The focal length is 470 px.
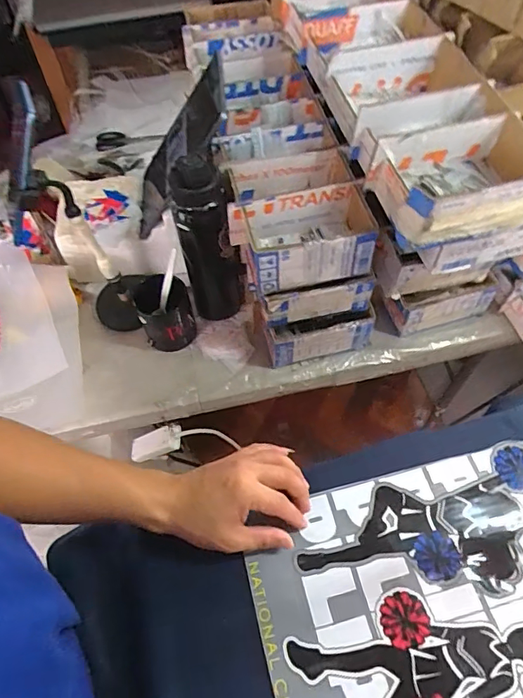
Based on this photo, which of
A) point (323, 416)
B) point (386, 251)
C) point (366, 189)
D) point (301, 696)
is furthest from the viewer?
point (323, 416)

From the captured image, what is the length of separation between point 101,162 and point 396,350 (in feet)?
2.540

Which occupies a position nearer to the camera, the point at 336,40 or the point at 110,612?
the point at 110,612

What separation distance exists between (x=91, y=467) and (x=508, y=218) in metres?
0.509

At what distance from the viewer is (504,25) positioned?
23.59 inches

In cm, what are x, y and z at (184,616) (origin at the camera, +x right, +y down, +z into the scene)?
(-7.2, 24.8, 43.4)

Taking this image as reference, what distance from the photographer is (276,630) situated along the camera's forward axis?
0.425 meters

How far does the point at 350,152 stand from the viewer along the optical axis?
61.7 cm

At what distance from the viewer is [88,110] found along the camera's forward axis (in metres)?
1.262

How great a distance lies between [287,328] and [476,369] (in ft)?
1.796

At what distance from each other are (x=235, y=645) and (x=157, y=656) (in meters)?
0.070

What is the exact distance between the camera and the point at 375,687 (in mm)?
401

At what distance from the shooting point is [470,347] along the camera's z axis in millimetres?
766

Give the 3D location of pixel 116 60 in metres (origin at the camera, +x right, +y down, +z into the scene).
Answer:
(-0.462, -0.919, 1.485)

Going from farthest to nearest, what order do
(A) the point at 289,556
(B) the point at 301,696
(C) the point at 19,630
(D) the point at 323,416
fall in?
1. (D) the point at 323,416
2. (A) the point at 289,556
3. (B) the point at 301,696
4. (C) the point at 19,630

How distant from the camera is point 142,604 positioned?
17.21 inches

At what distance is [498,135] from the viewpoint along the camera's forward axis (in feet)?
1.848

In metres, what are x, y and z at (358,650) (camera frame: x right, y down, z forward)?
(0.087, 0.269, 0.417)

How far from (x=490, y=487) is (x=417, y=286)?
31.4cm

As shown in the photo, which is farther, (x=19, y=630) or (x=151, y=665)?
(x=151, y=665)

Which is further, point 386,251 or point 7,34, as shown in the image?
point 7,34

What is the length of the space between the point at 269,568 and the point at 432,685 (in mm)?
167

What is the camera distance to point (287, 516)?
0.450m
